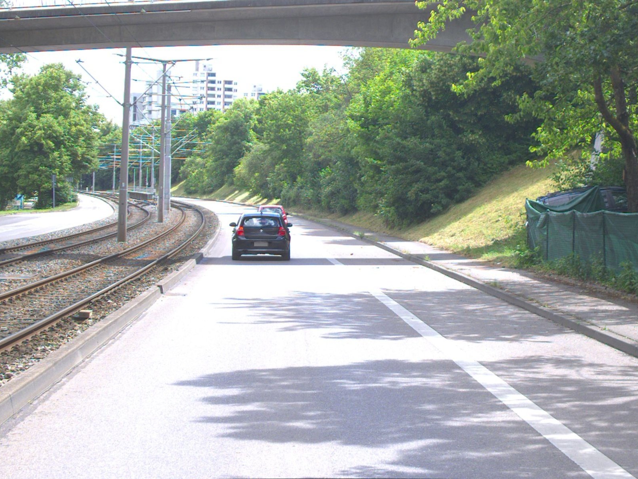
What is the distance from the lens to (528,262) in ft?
107

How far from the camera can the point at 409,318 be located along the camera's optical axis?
20023 mm

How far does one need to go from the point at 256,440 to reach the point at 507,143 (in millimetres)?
49974

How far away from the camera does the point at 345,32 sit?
136 feet

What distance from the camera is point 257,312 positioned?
69.7 feet

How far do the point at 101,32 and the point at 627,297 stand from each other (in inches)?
928

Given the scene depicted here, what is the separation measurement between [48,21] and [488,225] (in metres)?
18.6

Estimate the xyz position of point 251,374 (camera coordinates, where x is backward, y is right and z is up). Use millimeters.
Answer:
(-13210, -657, -1297)

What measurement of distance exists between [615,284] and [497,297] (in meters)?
2.35

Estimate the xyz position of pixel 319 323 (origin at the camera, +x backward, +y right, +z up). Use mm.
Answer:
(-19082, 14, -1164)

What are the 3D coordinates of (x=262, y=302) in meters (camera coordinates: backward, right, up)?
(-23.51, -0.98, -1.08)

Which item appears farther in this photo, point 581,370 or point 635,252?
point 635,252

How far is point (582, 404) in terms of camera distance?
1139 centimetres

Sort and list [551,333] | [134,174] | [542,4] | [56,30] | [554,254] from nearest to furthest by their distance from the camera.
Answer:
[551,333] < [542,4] < [554,254] < [56,30] < [134,174]

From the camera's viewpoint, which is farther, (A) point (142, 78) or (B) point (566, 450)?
(A) point (142, 78)

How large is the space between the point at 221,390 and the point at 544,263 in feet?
65.4

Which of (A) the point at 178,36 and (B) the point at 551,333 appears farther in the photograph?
(A) the point at 178,36

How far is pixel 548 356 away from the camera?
1522cm

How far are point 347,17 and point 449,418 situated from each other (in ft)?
104

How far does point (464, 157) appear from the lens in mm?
58064

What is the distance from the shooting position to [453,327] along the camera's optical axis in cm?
1889

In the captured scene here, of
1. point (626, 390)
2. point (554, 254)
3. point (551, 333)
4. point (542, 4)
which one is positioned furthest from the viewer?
point (554, 254)

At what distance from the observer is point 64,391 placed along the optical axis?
11923mm
